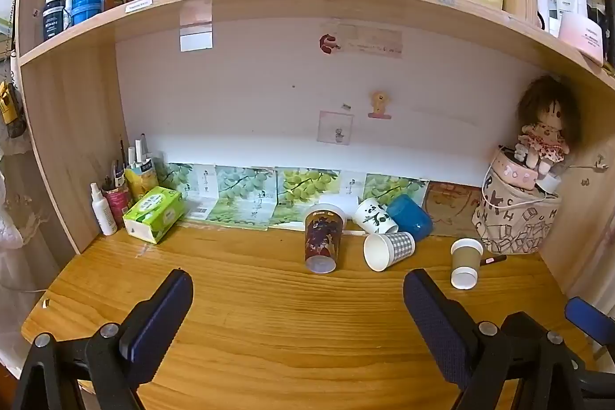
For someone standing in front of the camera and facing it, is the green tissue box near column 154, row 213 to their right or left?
right

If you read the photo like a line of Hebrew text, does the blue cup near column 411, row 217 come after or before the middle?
before

